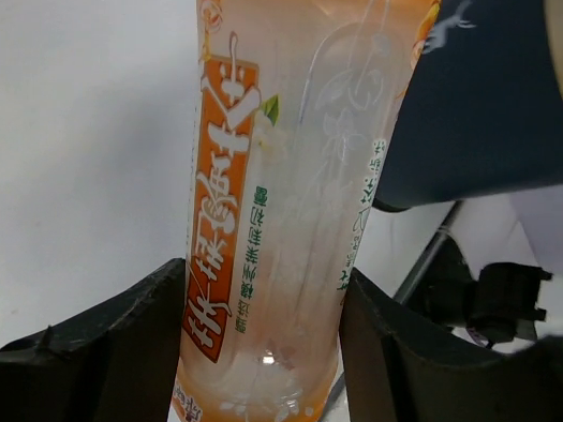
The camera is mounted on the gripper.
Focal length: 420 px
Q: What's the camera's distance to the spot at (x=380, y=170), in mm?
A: approximately 108 mm
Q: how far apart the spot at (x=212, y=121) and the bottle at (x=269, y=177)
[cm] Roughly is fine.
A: approximately 2 cm
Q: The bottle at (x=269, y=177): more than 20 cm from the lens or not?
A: no
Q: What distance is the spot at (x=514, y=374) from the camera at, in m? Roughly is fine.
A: approximately 0.04 m
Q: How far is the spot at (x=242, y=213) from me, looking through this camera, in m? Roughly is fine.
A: approximately 0.10 m
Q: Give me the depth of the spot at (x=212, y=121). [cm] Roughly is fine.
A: approximately 10 cm
